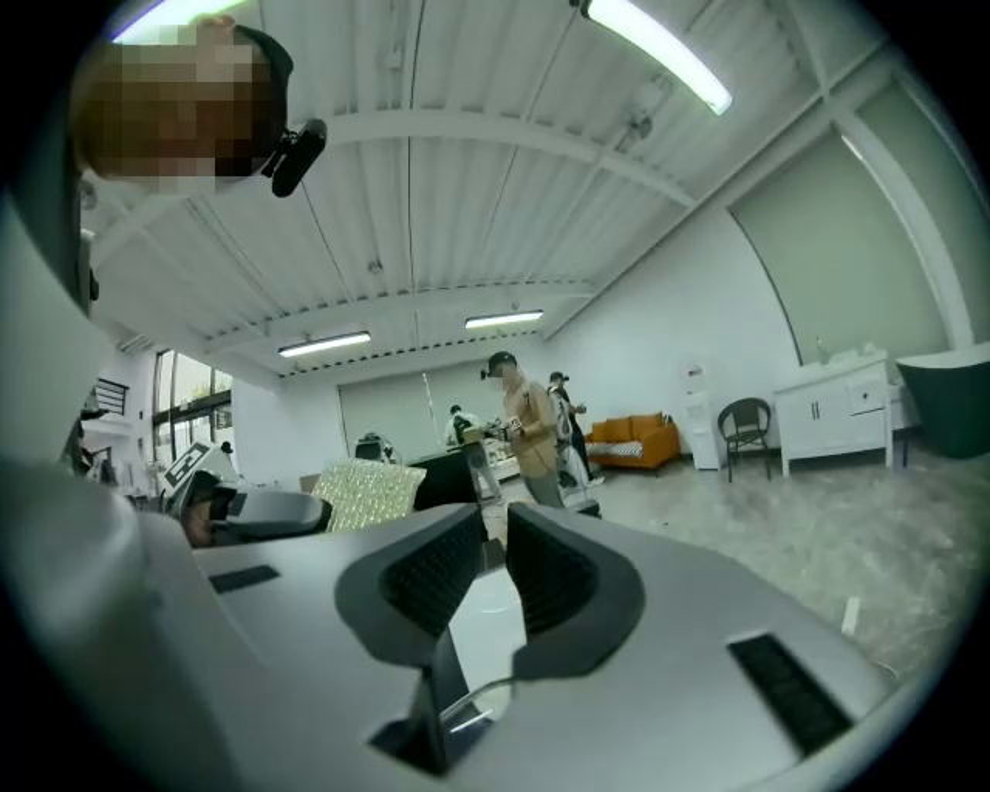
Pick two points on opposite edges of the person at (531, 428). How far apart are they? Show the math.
Actual size ≈ 35.4 cm
Edge pixels: (504, 436), (555, 422)
Apparent size = √((555 − 504)² + (436 − 422)²) = 53 px
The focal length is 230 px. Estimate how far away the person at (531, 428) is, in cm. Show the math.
Distance = focal length × actual size / apparent size = 230 × 35.4 / 53 = 153.6 cm
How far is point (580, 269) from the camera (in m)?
3.135
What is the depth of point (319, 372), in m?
4.081
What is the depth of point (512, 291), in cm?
312.0
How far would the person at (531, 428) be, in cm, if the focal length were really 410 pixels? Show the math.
Distance = focal length × actual size / apparent size = 410 × 35.4 / 53 = 273.8 cm
